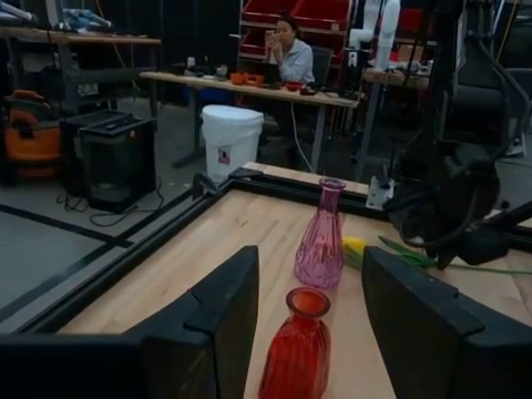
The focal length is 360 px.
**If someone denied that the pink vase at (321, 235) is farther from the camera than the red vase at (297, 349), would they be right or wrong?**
wrong

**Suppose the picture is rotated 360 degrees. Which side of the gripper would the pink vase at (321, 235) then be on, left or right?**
right

